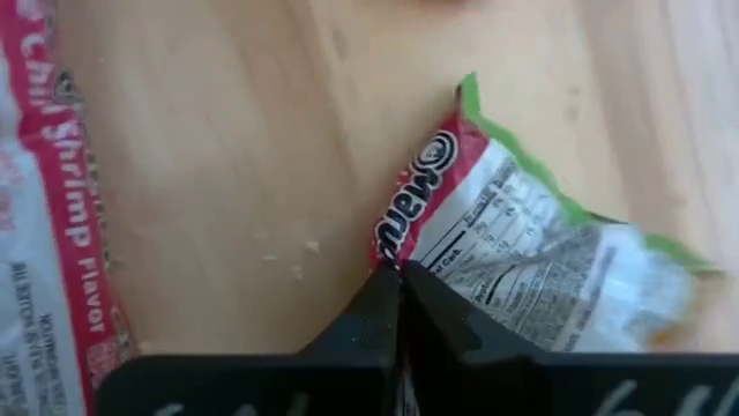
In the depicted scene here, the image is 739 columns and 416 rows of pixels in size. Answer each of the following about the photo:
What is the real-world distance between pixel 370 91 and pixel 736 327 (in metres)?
0.21

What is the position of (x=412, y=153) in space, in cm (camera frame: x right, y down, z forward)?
(1.5, -1.8, 12.1)

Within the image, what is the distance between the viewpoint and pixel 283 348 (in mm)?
106

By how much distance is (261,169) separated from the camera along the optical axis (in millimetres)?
105

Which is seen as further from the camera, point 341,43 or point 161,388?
point 341,43

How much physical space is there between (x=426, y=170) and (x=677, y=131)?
0.452ft

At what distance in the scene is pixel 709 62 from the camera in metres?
0.18

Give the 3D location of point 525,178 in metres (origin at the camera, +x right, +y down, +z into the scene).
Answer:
(0.050, -0.010, 0.118)

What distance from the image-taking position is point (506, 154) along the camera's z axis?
4.56 inches

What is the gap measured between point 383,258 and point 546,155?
0.08 m

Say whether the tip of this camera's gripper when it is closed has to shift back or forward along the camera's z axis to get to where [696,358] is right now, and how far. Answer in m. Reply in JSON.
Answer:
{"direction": "back", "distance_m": 0.074}

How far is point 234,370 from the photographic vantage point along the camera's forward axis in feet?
0.11

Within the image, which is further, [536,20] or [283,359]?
[536,20]

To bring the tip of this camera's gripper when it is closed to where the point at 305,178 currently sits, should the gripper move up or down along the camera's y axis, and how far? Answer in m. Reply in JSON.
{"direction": "up", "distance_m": 0.028}

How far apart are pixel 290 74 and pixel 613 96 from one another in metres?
0.13

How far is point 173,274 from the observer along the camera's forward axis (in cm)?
9.7

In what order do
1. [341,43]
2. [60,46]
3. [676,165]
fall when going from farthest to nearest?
[676,165], [341,43], [60,46]

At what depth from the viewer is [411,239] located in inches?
4.23

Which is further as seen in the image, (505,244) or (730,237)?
(730,237)

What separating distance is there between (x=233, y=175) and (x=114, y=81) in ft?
0.12

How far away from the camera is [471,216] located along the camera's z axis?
112mm

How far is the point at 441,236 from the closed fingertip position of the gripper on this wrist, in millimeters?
16

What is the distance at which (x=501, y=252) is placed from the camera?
4.52 inches

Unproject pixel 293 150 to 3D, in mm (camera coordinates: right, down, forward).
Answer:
(-21, -17, 108)

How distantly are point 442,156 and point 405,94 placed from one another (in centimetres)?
2.5

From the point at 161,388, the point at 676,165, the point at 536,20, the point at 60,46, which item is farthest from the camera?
the point at 676,165

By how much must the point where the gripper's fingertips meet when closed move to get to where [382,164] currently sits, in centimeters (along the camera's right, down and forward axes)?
(-0.6, -3.3, 0.8)
